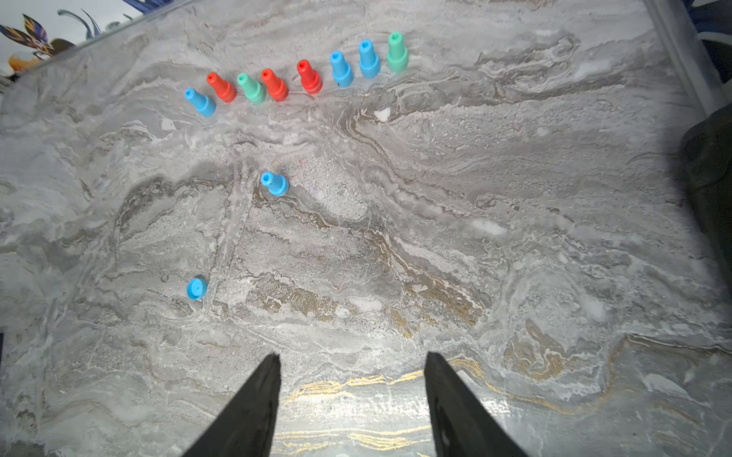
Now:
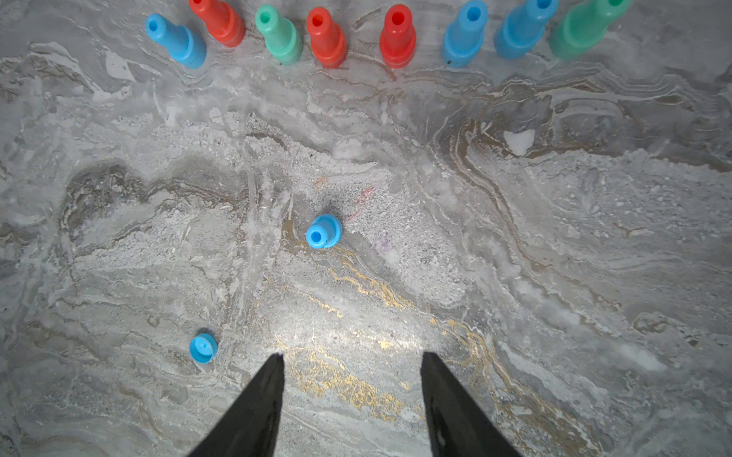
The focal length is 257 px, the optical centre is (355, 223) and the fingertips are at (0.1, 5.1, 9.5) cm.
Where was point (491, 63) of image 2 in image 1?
[362, 81]
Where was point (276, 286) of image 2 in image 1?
[248, 232]
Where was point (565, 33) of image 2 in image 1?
[388, 58]
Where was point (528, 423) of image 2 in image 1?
[427, 297]
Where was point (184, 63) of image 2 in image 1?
[203, 113]
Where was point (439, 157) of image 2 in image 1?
[341, 132]
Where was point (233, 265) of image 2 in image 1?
[222, 224]
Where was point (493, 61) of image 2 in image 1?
[362, 80]
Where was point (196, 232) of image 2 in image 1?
[200, 207]
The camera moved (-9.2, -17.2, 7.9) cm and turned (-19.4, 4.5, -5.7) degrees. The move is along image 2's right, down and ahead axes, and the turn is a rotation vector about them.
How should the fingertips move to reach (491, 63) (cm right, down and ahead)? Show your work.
In image 1: (362, 81)
Lens distortion: small
With the camera's turn undone = (362, 81) rotated by (19.4, -4.5, 5.7) degrees = (364, -64)
Shift in x = 364 - 491 = -127 px
Pixels from centre = 364 - 355 = 9 px
Depth = (focal length * move right - pixels from centre * move ahead) / shift = (257 * (-9.2) - 9 * 7.9) / (-127) = (-2364.4 - 71.1) / (-127) = -2435.5 / (-127) = 19.2 cm
Right of the camera: about 10.3 cm
Down from the camera: about -11.2 cm
From the fingertips = (right, down, depth) - fingertips = (10.3, -11.2, 19.2) - (0.1, 5.1, 9.5) = (10.2, -16.3, 9.7) cm
Would the fingertips close on that exact spot? no
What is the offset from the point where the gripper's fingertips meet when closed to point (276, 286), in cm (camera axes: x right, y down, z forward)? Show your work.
In image 1: (248, 232)
Lens distortion: small
With the camera's turn undone = (248, 232) rotated by (19.4, -4.5, 5.7) degrees = (221, 128)
Shift in y = 128 - 286 = -158 px
Pixels from centre = 128 - 223 = -95 px
Depth = (focal length * move down - pixels from centre * move ahead) / shift = (257 * (-17.2) - (-95) * 7.9) / (-158) = (-4420.4 - (-750.5)) / (-158) = -3669.9 / (-158) = 23.2 cm
Right of the camera: about -7.1 cm
Down from the camera: about 5.3 cm
From the fingertips = (right, down, depth) - fingertips = (-7.1, 5.3, 23.2) - (0.1, 5.1, 9.5) = (-7.2, 0.2, 13.7) cm
Would the fingertips close on that exact spot? no
